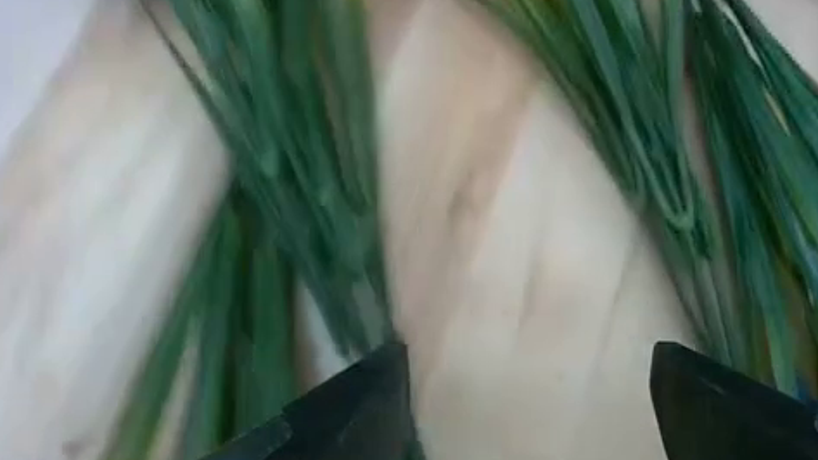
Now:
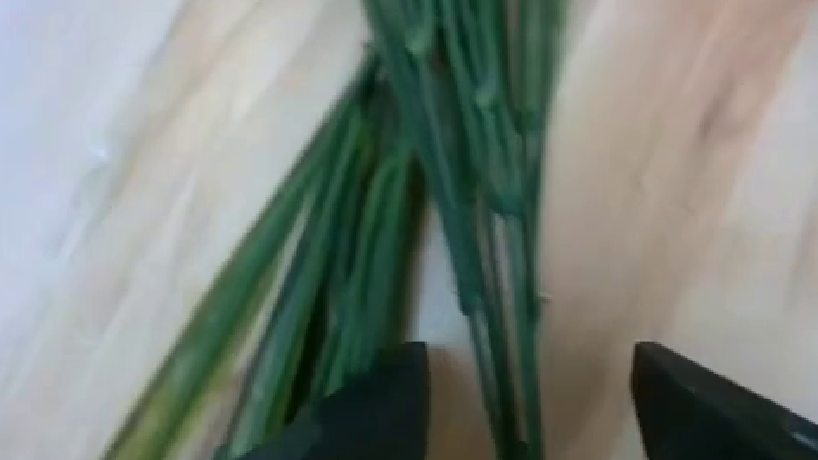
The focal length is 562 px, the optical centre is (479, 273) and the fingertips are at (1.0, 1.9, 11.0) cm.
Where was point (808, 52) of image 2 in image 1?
[523, 149]
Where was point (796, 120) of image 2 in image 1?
[518, 197]
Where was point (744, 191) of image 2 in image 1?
[484, 252]
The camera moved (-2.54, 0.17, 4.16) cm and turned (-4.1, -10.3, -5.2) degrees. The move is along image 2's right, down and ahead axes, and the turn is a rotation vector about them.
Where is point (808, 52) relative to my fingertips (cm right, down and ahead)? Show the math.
In image 1: (523, 149)
Lens distortion: small
With the camera's turn undone = (523, 149) rotated by (4.1, 10.3, 5.2) degrees = (643, 111)
Parallax in x = 643 - 808 = -165 px
Pixels from centre = 643 - 479 = 164 px
Depth = (focal length * move right - pixels from centre * move ahead) / parallax = (562 * (-2.54) - 164 * 4.16) / (-165) = (-1427.48 - 682.24) / (-165) = -2109.72 / (-165) = 12.8 cm
Right of the camera = (x - centre x) * depth / focal length = (808 - 479) * 12.8 / 562 = 7.5 cm
Down from the camera = (y - centre y) * depth / focal length = (52 - 273) * 12.8 / 562 = -5.0 cm
Offset = (right, down, depth) - fingertips = (7.5, -5.0, 12.8) - (1.0, 1.9, 11.0) = (6.5, -6.9, 1.8) cm
Would closing now pinch that exact spot? no
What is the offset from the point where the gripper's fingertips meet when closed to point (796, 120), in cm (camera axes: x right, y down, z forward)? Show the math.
In image 1: (518, 197)
Lens distortion: small
With the camera's turn undone = (518, 197) rotated by (4.1, 10.3, 5.2) degrees = (632, 161)
Parallax in x = 632 - 796 = -164 px
Pixels from centre = 632 - 479 = 153 px
Depth = (focal length * move right - pixels from centre * move ahead) / parallax = (562 * (-2.54) - 153 * 4.16) / (-164) = (-1427.48 - 636.48) / (-164) = -2063.96 / (-164) = 12.6 cm
Right of the camera = (x - centre x) * depth / focal length = (796 - 479) * 12.6 / 562 = 7.1 cm
Down from the camera = (y - centre y) * depth / focal length = (120 - 273) * 12.6 / 562 = -3.4 cm
Offset = (right, down, depth) - fingertips = (7.1, -3.4, 12.6) - (1.0, 1.9, 11.0) = (6.1, -5.3, 1.6) cm
Would closing now pinch that exact spot? no
